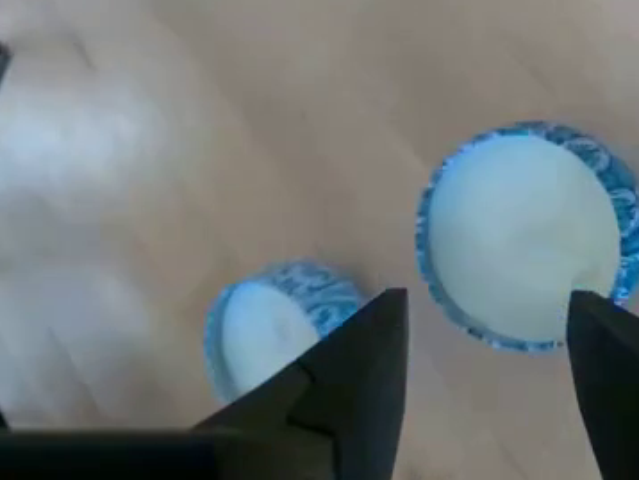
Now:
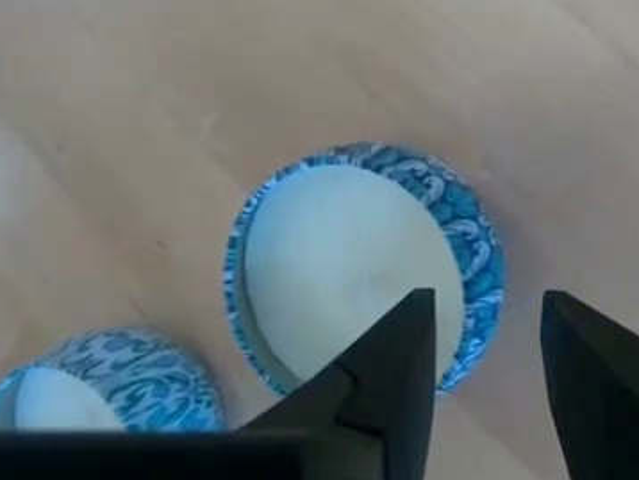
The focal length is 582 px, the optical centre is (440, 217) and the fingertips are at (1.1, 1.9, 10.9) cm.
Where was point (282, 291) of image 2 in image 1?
[462, 237]
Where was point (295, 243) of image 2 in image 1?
[479, 198]
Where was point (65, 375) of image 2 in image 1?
[274, 291]
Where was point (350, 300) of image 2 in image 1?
[520, 248]
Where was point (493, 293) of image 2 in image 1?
out of view
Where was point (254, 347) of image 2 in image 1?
[434, 279]
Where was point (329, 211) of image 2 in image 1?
[513, 172]
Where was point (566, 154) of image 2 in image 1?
out of view
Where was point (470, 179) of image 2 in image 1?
[622, 158]
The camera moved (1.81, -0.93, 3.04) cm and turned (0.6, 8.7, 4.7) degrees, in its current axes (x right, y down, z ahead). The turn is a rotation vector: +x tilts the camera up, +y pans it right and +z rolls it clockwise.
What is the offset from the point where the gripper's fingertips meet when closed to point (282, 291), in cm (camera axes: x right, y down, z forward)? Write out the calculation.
Same point in image 1: (462, 237)
Lens distortion: small
Without the rotation = (462, 237) rotated by (-0.6, -8.7, -4.7) degrees = (375, 245)
Disparity in x = 375 - 282 = 93 px
Pixels from centre = 375 - 440 = -65 px
Depth = (focal length * move right - pixels from centre * move ahead) / disparity = (582 * 1.81 - (-65) * 3.04) / 93 = (1053.42 - (-197.6)) / 93 = 1251.02 / 93 = 13.5 cm
Right of the camera = (x - centre x) * depth / focal length = (282 - 440) * 13.5 / 582 = -3.7 cm
Down from the camera = (y - centre y) * depth / focal length = (291 - 217) * 13.5 / 582 = 1.7 cm
Offset = (right, down, depth) - fingertips = (-3.7, 1.7, 13.5) - (1.1, 1.9, 10.9) = (-4.8, -0.2, 2.6) cm
Between the fingers? no
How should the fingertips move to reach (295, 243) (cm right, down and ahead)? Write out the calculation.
Same point in image 1: (479, 198)
Lens distortion: small
Without the rotation = (479, 198) rotated by (-0.6, -8.7, -4.7) degrees = (389, 205)
Disparity in x = 389 - 295 = 94 px
Pixels from centre = 389 - 440 = -51 px
Depth = (focal length * move right - pixels from centre * move ahead) / disparity = (582 * 1.81 - (-51) * 3.04) / 94 = (1053.42 - (-155.04)) / 94 = 1208.46 / 94 = 12.9 cm
Right of the camera = (x - centre x) * depth / focal length = (295 - 440) * 12.9 / 582 = -3.2 cm
Down from the camera = (y - centre y) * depth / focal length = (243 - 217) * 12.9 / 582 = 0.6 cm
Offset = (right, down, depth) - fingertips = (-3.2, 0.6, 12.9) - (1.1, 1.9, 10.9) = (-4.3, -1.3, 2.0) cm
Between the fingers? no
